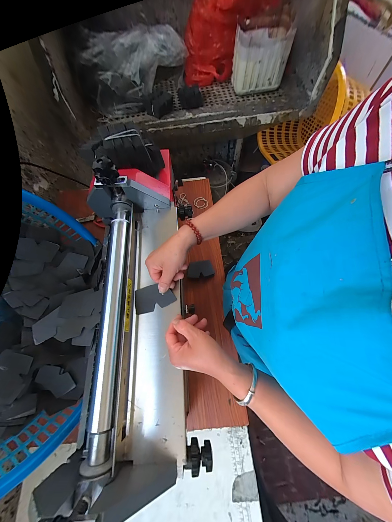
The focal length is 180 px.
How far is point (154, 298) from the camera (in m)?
0.380
